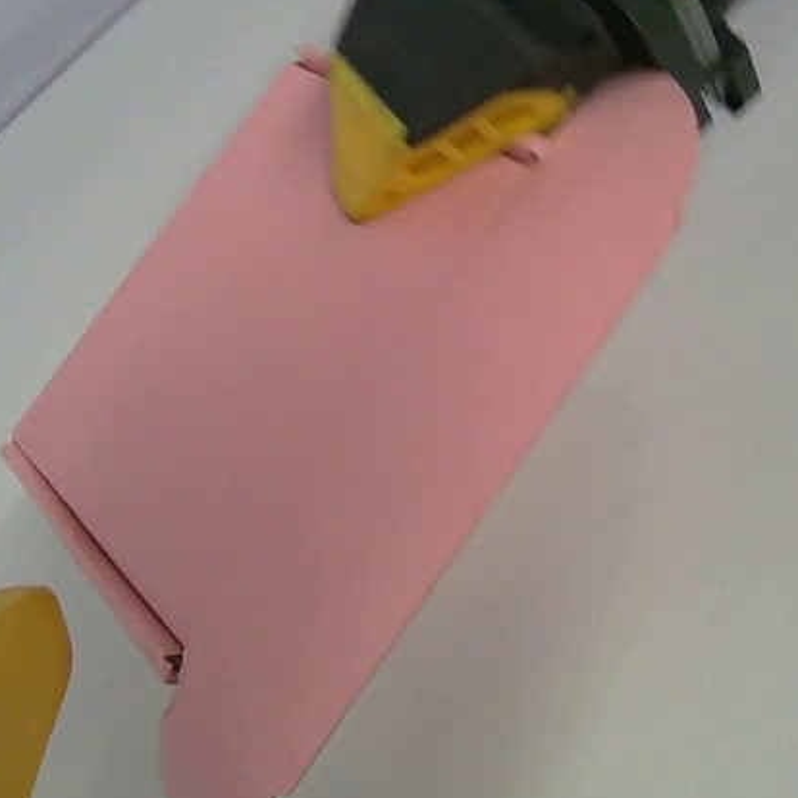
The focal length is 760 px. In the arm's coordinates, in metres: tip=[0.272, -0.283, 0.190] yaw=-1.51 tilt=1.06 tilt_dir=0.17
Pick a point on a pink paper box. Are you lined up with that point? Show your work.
Pink paper box: pixel (266, 450)
Spot straight below the gripper: (570, 769)
Gap right in the picture ~ -0.060 m
Gap up in the picture ~ 0.060 m
Picture right, in the arm's axes = (cos(yaw), sin(yaw)) = (cos(-1.51), sin(-1.51)) = (0.061, -0.998)
Picture up, in the arm's axes = (-sin(yaw), cos(yaw)) = (0.998, 0.061)
Move = gap right * picture right + gap up * picture up = -0.060 * (0.061, -0.998) + 0.060 * (0.998, 0.061) = (0.056, 0.064) m
Target = tip + move = (0.272, -0.283) + (0.056, 0.064) = (0.328, -0.219) m
Distance to move = sqrt(0.056**2 + 0.064**2) = 0.085 m
Lined up (within 0.02 m)? 0.085 >= 0.02, so no
